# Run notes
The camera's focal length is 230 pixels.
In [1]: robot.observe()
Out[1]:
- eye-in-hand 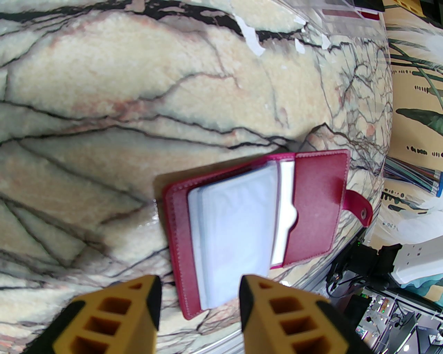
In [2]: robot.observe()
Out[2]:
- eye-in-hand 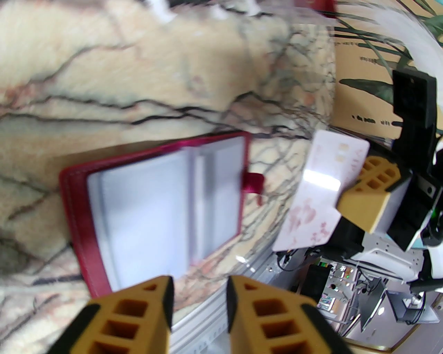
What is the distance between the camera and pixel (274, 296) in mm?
68 mm
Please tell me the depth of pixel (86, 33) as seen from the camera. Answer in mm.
80 mm
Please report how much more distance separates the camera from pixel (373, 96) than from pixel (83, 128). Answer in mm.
410 mm
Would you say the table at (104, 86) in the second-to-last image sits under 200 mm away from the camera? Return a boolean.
True
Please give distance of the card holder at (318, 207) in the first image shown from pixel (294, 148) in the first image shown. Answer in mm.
54 mm
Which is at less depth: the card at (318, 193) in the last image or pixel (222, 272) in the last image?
The card at (318, 193) in the last image
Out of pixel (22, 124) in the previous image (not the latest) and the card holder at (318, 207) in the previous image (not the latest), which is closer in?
Pixel (22, 124) in the previous image (not the latest)
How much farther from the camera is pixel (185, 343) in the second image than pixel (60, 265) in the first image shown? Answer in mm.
131 mm
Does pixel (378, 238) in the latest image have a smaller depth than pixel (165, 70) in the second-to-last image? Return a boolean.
False
